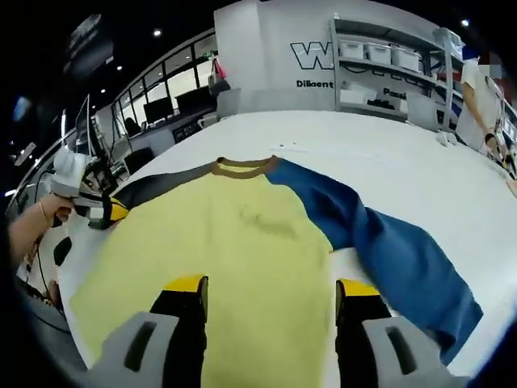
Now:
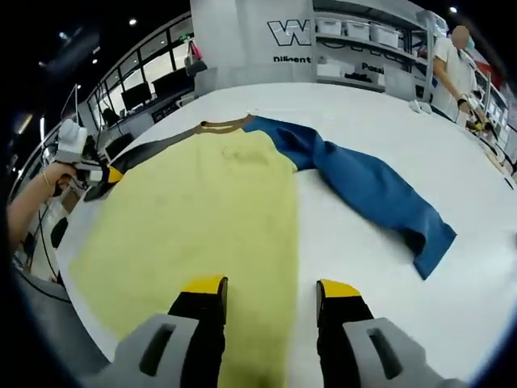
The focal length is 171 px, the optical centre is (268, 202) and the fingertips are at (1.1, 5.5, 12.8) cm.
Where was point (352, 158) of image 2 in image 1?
[398, 237]
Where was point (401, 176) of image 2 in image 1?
[442, 248]
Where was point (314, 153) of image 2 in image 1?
[354, 227]
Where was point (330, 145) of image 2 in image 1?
[376, 219]
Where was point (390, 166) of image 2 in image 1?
[433, 237]
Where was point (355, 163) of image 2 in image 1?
[400, 245]
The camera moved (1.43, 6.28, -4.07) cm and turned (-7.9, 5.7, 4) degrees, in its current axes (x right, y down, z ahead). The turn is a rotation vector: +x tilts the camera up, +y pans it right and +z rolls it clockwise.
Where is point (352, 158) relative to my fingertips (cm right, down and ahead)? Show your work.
In image 1: (398, 237)
Lens distortion: too large to triangulate
Depth by eye ~ 19.7 cm
Right of the camera ~ 10.9 cm
Down from the camera ~ -5.8 cm
Offset = (right, down, depth) - fingertips = (10.9, -5.8, 19.7) - (1.1, 5.5, 12.8) = (9.8, -11.3, 6.9) cm
Between the fingers? no
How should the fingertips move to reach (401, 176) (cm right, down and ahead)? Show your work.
In image 1: (442, 248)
Lens distortion: too large to triangulate
Depth by eye ~ 19.4 cm
Right of the camera ~ 19.8 cm
Down from the camera ~ -3.8 cm
Offset = (right, down, depth) - fingertips = (19.8, -3.8, 19.4) - (1.1, 5.5, 12.8) = (18.7, -9.3, 6.6) cm
Between the fingers? no
